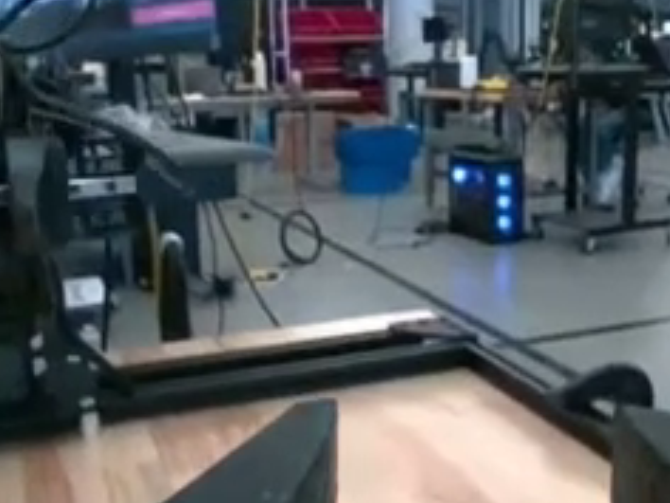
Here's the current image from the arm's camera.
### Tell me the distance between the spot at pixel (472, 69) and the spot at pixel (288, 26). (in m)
1.197 m

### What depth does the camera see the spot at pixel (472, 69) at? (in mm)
5877 mm

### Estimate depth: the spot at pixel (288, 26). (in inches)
231.3 in

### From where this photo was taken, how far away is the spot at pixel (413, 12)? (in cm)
598.1 cm

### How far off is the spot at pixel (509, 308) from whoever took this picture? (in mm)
3923 mm

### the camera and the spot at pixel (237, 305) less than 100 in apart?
no

